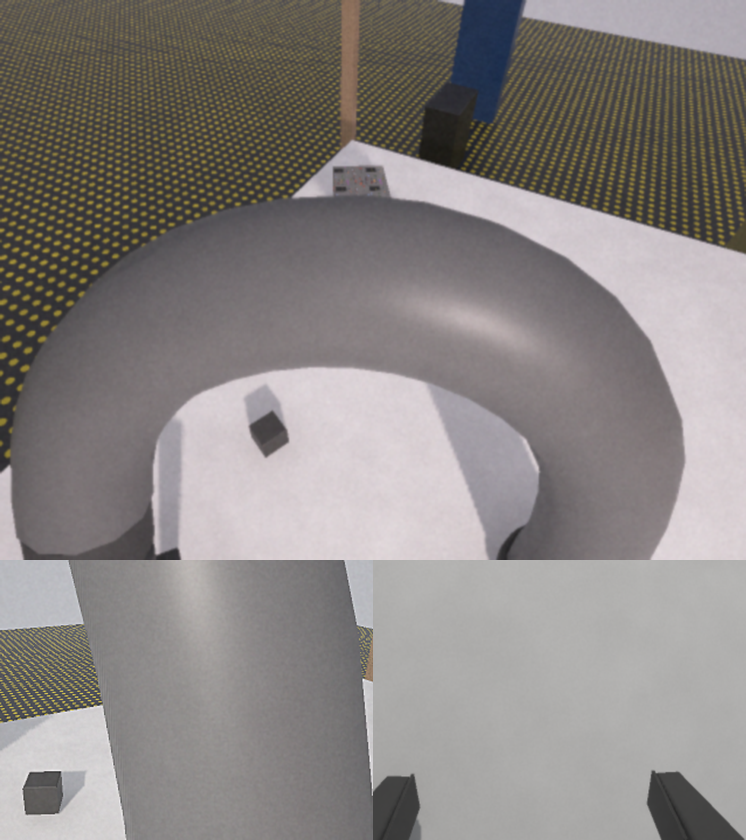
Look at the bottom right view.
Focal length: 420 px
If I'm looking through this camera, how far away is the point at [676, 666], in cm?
14.1 centimetres
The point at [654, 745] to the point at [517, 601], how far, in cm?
6.5 centimetres
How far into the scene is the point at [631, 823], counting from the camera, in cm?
13.5 centimetres
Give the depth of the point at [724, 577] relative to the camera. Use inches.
5.9 inches
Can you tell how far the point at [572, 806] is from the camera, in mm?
128 millimetres
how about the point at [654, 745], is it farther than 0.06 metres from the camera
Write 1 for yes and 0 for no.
1
